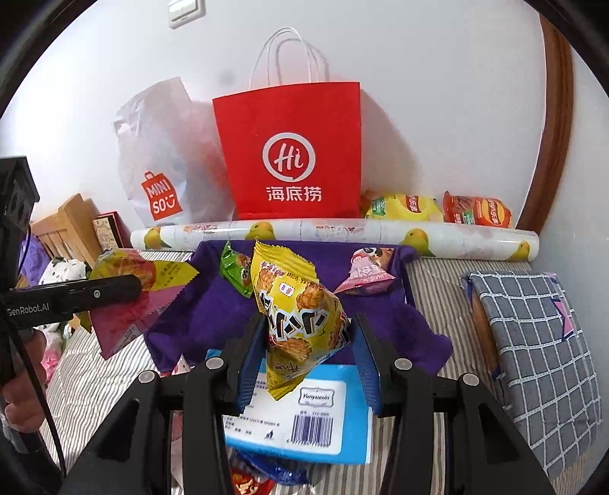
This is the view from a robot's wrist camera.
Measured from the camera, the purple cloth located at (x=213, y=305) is 31.6cm away.
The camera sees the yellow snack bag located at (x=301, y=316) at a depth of 8.6cm.
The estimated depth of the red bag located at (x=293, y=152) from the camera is 33.2cm.
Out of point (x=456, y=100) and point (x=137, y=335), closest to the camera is point (x=137, y=335).
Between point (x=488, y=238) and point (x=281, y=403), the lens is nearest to point (x=281, y=403).
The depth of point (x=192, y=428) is 4.3cm.
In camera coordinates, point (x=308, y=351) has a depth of 9.2cm.
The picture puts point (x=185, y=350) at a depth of 22.3cm.
